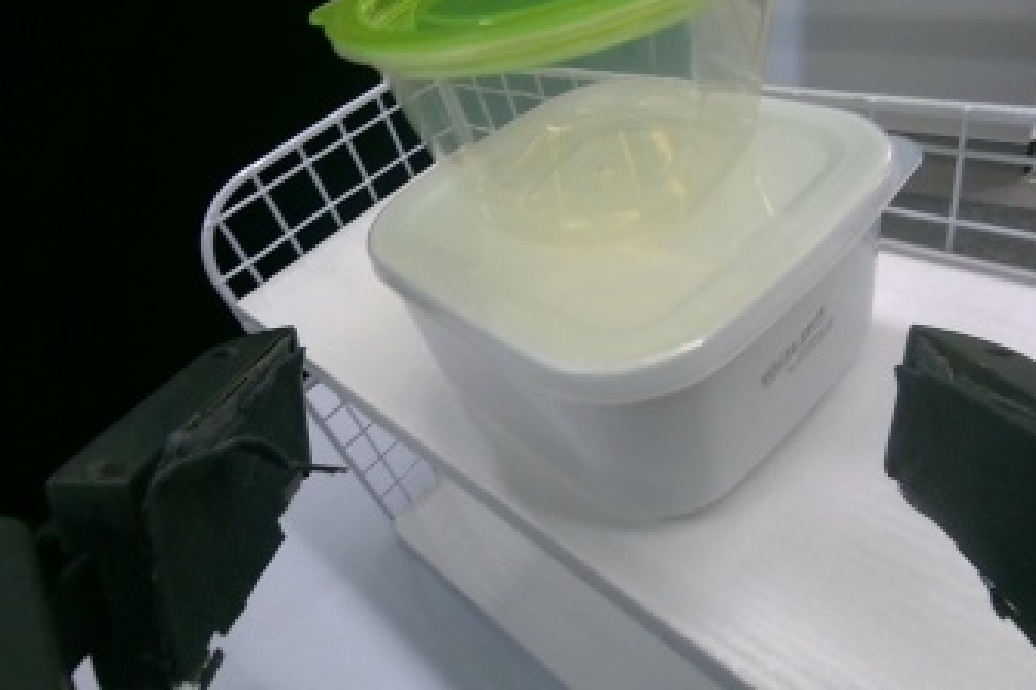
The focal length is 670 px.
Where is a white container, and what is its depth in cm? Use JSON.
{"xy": [644, 345], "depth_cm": 13.5}
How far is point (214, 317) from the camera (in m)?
1.120
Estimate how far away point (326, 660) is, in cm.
39.4
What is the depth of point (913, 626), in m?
0.142
